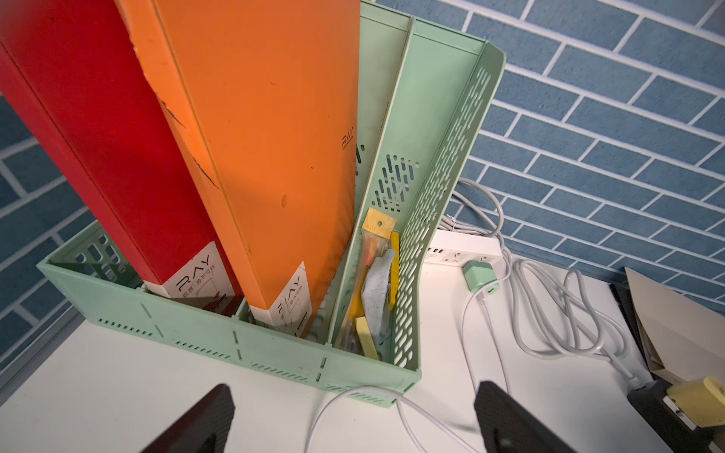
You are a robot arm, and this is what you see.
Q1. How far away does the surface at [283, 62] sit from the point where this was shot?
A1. 165 mm

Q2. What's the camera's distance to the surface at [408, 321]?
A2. 277 mm

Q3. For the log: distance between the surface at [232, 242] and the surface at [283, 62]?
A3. 115 mm

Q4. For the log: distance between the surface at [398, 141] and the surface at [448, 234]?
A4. 159 mm

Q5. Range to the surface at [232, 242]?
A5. 168 mm

